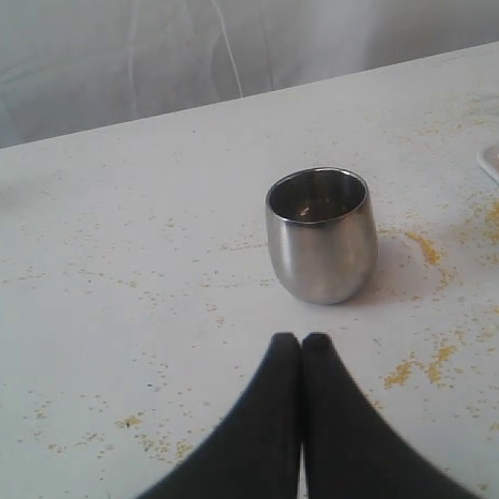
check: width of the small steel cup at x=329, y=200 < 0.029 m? nope
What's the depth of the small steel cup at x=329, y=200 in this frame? roughly 14.3 in
